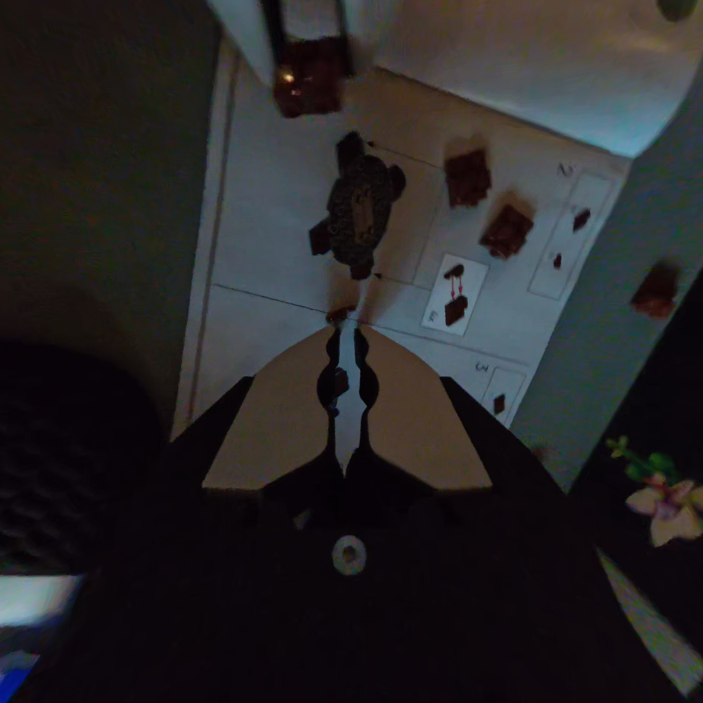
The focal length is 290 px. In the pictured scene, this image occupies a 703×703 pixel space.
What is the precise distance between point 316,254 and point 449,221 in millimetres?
63

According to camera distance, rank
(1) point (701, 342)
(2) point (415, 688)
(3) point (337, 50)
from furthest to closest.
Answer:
(1) point (701, 342)
(3) point (337, 50)
(2) point (415, 688)

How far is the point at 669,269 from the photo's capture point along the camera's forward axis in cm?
14.5

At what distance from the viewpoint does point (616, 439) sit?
0.160m

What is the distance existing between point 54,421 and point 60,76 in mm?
142

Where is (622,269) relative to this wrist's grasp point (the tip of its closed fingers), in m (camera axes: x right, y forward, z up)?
(0.134, 0.001, 0.030)

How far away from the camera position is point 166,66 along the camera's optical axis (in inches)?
4.55

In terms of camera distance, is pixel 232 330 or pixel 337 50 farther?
pixel 232 330

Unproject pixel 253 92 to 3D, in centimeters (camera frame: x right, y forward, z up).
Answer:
(-3.9, 11.9, 10.4)

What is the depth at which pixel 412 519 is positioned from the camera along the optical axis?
0.188 ft

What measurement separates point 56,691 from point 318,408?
0.060m

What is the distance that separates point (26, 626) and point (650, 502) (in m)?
0.370

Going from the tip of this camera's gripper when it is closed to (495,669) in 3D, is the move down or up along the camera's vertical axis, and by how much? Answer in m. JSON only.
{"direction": "down", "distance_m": 0.052}

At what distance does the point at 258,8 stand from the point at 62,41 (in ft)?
0.354

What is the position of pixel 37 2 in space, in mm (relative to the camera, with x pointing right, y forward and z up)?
(-116, 109, 129)

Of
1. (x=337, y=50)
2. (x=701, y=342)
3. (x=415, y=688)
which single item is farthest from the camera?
(x=701, y=342)

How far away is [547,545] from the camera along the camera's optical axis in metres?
0.054

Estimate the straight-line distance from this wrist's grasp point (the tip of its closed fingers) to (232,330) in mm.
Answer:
57

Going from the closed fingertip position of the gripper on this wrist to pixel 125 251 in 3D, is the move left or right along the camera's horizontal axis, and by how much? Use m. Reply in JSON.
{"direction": "left", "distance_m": 0.101}

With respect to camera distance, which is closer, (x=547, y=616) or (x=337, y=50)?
(x=547, y=616)

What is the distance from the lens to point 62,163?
0.403ft

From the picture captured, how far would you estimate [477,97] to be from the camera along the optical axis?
0.122 meters

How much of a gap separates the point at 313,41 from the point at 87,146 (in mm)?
112

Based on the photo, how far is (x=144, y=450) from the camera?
0.486 ft

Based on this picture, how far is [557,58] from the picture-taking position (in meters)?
0.114

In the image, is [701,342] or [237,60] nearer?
[237,60]

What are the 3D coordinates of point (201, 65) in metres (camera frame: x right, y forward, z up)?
(-0.059, 0.116, 0.113)
